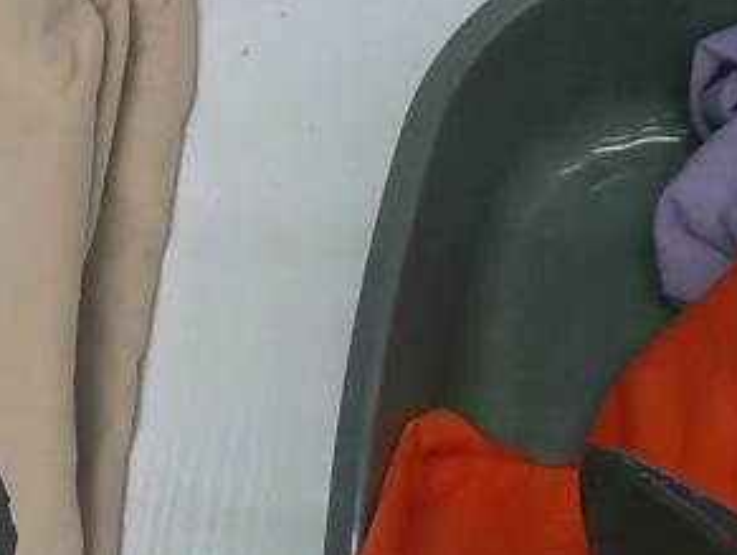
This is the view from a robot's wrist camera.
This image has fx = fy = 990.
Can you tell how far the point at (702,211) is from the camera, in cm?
about 24.0 cm

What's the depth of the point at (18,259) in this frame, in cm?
about 30.2 cm

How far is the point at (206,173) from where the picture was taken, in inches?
about 11.9 in

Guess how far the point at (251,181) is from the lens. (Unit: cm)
about 29.7 cm

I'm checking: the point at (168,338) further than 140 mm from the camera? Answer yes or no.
yes

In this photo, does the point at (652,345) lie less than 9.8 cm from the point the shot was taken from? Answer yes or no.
no

